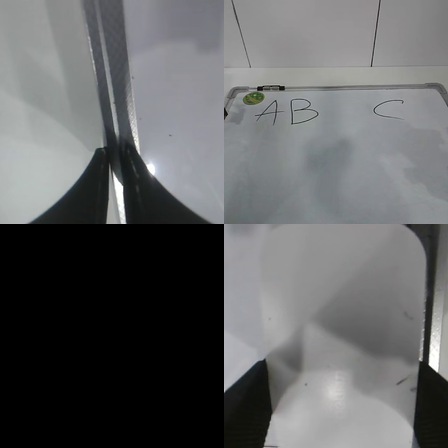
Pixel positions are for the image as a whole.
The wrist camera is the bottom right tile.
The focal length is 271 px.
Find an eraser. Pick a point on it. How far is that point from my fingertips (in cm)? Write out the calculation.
Where the fingertips would meet: at (340, 378), depth ≈ 12.1 cm
Eraser: at (342, 332), depth ≈ 10.6 cm
Ahead = object depth - fingertip depth = 10.6 - 12.1 = -1.5 cm
Right of the fingertips ≈ 0.1 cm
Down from the fingertips ≈ -2.1 cm
Straight-line distance = √(ahead² + right² + down²) = √((-1.5)² + 0.1² + (-2.1)²) = 2.6 cm
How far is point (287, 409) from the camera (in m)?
0.116
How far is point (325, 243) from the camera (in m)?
0.100
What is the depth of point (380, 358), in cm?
10.8
